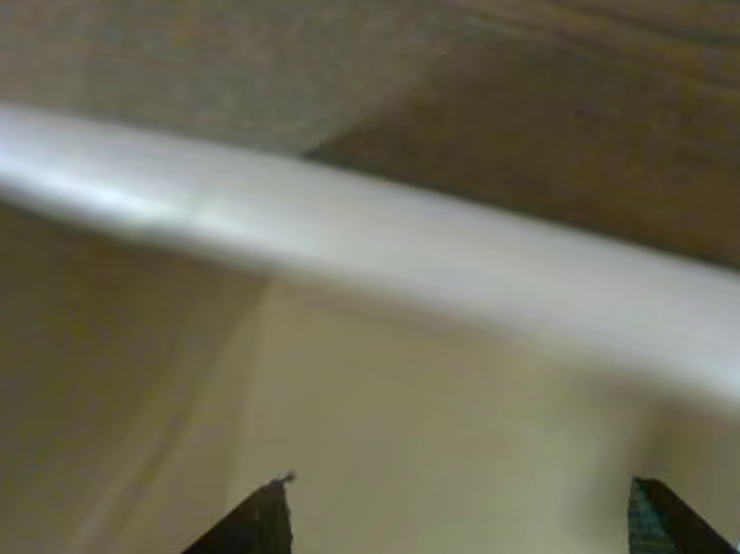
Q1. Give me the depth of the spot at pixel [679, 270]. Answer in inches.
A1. 5 in

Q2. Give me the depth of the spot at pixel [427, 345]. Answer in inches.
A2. 5 in

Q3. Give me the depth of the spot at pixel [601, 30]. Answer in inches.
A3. 5 in

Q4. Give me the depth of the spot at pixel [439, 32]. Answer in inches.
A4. 5 in

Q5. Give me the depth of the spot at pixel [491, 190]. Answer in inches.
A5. 5 in

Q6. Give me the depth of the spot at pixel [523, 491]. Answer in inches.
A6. 5 in

